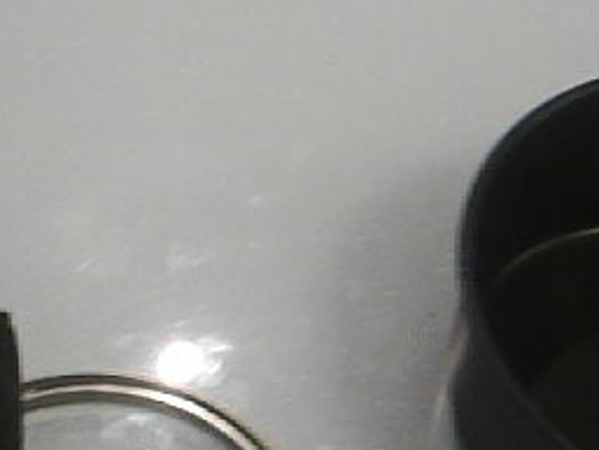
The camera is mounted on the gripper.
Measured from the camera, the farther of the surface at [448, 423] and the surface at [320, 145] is the surface at [320, 145].
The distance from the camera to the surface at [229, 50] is fifty-three centimetres.
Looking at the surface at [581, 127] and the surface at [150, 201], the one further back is the surface at [150, 201].
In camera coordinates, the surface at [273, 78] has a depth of fifty-one centimetres.
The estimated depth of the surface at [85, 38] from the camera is fifty-three centimetres.
